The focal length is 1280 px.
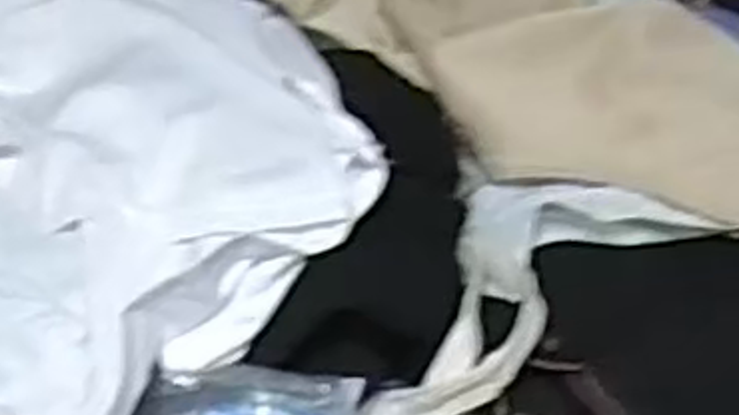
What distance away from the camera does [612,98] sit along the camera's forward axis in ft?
2.71

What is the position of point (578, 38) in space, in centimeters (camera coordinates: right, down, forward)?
(13.7, -11.2, 85.5)

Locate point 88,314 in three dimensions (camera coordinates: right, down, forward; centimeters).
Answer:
(-14.5, 5.5, 65.3)

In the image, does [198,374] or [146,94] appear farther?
[146,94]

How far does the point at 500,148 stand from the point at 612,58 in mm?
101

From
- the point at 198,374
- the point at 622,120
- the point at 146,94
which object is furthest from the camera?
the point at 622,120

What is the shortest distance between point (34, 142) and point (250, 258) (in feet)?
0.55

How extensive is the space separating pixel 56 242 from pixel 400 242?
0.19 m

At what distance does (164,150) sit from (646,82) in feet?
1.05

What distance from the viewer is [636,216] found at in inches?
29.45

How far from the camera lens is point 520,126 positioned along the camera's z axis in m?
0.81

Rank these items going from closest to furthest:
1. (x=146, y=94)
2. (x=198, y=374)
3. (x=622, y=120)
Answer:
(x=198, y=374)
(x=146, y=94)
(x=622, y=120)

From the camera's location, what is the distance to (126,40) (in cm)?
77.7

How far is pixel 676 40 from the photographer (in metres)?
0.85

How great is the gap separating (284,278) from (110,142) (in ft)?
0.46

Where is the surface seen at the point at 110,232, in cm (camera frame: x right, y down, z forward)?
(-14.1, 1.4, 68.9)

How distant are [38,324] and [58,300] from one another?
0.02 metres

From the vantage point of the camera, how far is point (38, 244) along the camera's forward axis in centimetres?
68.5

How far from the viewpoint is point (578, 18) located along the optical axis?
86.9 cm

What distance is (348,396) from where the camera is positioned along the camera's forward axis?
0.61m

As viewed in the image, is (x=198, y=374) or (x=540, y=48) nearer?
(x=198, y=374)

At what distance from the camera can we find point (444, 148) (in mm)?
733
